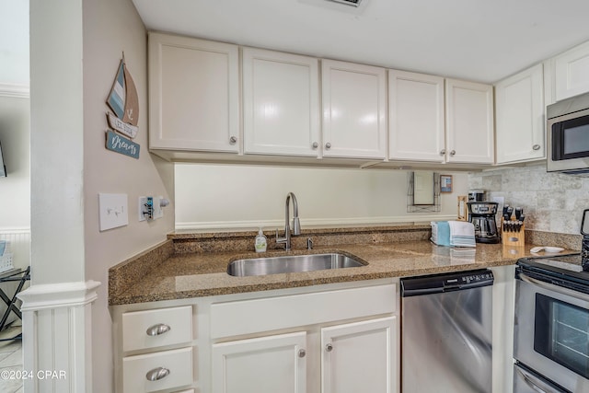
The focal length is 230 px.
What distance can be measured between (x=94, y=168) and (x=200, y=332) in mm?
703

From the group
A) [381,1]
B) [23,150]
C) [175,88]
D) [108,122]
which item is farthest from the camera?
[23,150]

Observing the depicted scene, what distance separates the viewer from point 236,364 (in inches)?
37.0

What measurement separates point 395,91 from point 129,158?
1599 mm

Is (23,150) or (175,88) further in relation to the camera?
(23,150)

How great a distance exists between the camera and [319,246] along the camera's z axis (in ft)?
5.76

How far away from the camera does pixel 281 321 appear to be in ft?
3.22

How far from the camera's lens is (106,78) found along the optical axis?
0.85 metres

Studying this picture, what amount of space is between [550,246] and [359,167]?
4.73 feet

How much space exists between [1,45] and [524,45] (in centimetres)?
336

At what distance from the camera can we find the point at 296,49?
139cm

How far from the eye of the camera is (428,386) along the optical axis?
1.16 m

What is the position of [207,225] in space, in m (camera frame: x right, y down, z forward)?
(-0.76, 0.25, 2.06)

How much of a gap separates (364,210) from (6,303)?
338 cm

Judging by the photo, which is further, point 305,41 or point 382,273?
point 305,41

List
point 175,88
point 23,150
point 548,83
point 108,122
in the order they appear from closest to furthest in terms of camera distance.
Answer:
point 108,122 < point 175,88 < point 548,83 < point 23,150

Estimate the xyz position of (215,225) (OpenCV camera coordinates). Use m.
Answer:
(-0.70, 0.26, 2.08)

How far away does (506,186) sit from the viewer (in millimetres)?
1975

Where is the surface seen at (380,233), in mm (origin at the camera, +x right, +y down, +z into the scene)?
(694, 297, 1893)

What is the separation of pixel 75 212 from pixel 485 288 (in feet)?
6.03

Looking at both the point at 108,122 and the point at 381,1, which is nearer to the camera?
the point at 108,122

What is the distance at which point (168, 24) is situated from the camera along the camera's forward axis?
1190 mm

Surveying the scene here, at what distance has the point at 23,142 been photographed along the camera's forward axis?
2.40 meters
